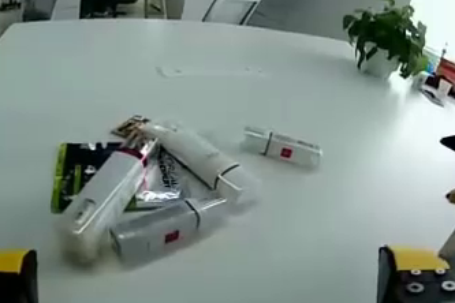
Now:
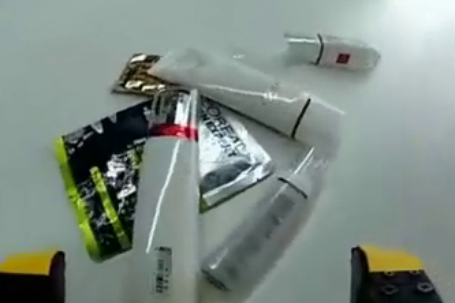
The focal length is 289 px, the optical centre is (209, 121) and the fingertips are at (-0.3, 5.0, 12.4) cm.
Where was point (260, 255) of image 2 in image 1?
[152, 245]
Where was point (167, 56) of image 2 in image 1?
[154, 121]
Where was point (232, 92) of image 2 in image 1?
[185, 150]
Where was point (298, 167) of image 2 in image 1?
[207, 205]
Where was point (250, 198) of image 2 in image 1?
[161, 210]
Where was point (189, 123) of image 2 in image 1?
[143, 153]
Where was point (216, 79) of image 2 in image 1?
[178, 141]
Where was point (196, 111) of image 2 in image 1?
[153, 151]
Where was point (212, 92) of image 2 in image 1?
[172, 148]
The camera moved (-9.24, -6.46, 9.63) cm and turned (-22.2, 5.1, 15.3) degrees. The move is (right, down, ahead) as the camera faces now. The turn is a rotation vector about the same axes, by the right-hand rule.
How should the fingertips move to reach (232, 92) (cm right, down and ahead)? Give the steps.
Same point in image 1: (185, 150)
Lens distortion: small
Without the rotation = (185, 150) rotated by (22.2, -5.1, -15.3) degrees = (151, 46)
Shift in x = 151 - 232 = -81 px
Pixels from centre = 151 - 209 = -58 px
Depth = (focal length * move right - pixels from centre * move ahead) / shift = (289 * (-9.24) - (-58) * 9.63) / (-81) = (-2670.36 - (-558.54)) / (-81) = -2111.82 / (-81) = 26.1 cm
Right of the camera = (x - centre x) * depth / focal length = (232 - 209) * 26.1 / 289 = 2.1 cm
Down from the camera = (y - centre y) * depth / focal length = (92 - 121) * 26.1 / 289 = -2.6 cm
Offset = (right, down, depth) - fingertips = (2.1, -2.6, 26.1) - (-0.3, 5.0, 12.4) = (2.4, -7.6, 13.7) cm
Between the fingers? no
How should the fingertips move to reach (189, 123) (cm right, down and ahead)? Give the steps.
Same point in image 1: (143, 153)
Lens distortion: small
Without the rotation = (143, 153) rotated by (22.2, -5.1, -15.3) degrees = (110, 61)
Shift in x = 110 - 189 = -79 px
Pixels from centre = 110 - 209 = -99 px
Depth = (focal length * move right - pixels from centre * move ahead) / shift = (289 * (-9.24) - (-99) * 9.63) / (-79) = (-2670.36 - (-953.37)) / (-79) = -1716.99 / (-79) = 21.7 cm
Right of the camera = (x - centre x) * depth / focal length = (189 - 209) * 21.7 / 289 = -1.5 cm
Down from the camera = (y - centre y) * depth / focal length = (123 - 121) * 21.7 / 289 = 0.2 cm
Offset = (right, down, depth) - fingertips = (-1.5, 0.2, 21.7) - (-0.3, 5.0, 12.4) = (-1.2, -4.8, 9.3) cm
Between the fingers? no
